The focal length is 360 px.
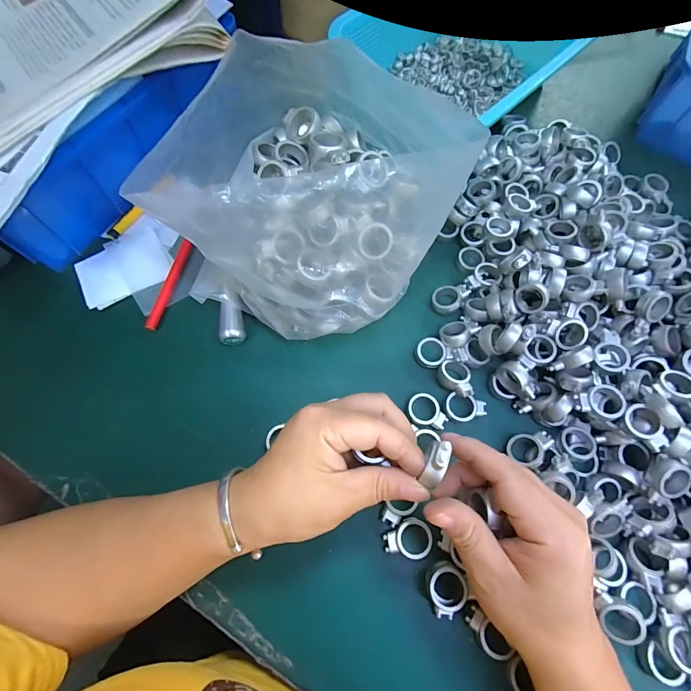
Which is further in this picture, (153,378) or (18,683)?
(153,378)

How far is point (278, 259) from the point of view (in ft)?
0.83

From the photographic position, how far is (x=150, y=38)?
0.26 metres

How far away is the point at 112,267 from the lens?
1.067 feet

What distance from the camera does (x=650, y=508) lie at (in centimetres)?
26.9

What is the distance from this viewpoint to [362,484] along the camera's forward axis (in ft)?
0.66

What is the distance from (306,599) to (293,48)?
359 millimetres

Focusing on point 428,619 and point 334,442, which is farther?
point 428,619

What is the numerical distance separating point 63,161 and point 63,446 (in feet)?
0.71

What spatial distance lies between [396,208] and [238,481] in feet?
0.70

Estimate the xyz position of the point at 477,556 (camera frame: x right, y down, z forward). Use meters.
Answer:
(0.069, 0.110, 0.190)

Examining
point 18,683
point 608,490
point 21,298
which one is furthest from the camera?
point 21,298

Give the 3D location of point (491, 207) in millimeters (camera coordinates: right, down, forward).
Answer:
(141, -134, 352)

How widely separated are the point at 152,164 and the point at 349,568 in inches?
11.82

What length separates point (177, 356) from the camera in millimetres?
314

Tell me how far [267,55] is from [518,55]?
0.39 metres

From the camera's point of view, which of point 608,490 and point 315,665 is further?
point 608,490

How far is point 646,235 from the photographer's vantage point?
1.091ft

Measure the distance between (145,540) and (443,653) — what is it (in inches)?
8.01

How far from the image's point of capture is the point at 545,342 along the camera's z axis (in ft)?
0.99

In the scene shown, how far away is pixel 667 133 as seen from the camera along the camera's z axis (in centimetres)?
40.0

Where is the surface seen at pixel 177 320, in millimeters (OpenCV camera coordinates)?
(-148, -22, 320)

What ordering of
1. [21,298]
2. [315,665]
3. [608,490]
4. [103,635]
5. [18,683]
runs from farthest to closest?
[21,298] > [608,490] > [315,665] > [103,635] > [18,683]
